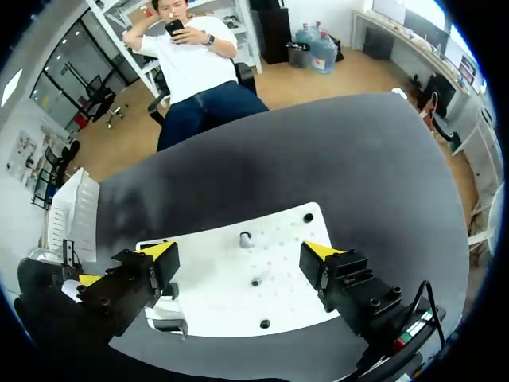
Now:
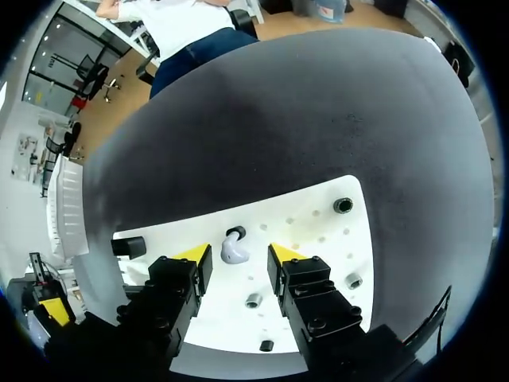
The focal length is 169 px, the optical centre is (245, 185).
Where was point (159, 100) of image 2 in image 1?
[186, 146]
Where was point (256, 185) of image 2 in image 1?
[257, 209]
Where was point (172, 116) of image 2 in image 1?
[199, 160]
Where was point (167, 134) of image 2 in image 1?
[194, 172]
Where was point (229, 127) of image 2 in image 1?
[240, 173]
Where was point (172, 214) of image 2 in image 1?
[196, 227]
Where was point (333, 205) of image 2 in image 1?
[303, 218]
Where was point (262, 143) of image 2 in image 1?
[261, 184]
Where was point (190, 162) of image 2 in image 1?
[213, 194]
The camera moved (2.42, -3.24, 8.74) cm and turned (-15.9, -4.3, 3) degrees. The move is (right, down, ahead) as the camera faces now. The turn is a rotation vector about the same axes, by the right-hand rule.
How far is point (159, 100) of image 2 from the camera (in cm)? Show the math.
In image 1: (186, 146)
Lens distortion: too large to triangulate
Estimated depth ≈ 19.2 cm
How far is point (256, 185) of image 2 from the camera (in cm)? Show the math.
In image 1: (257, 209)
Lens distortion: small
With the camera's turn undone = (257, 209) rotated by (15.9, 4.3, -3) degrees = (270, 161)
Disparity in y = 161 − 185 = -24 px
Pixels from centre = 161 − 185 = -24 px
Depth = (focal length × move down − pixels from centre × move ahead) / disparity = (169 × (-3.24) − (-24) × 8.74) / (-24) = (-547.56 − (-209.76)) / (-24) = -337.8 / (-24) = 14.1 cm
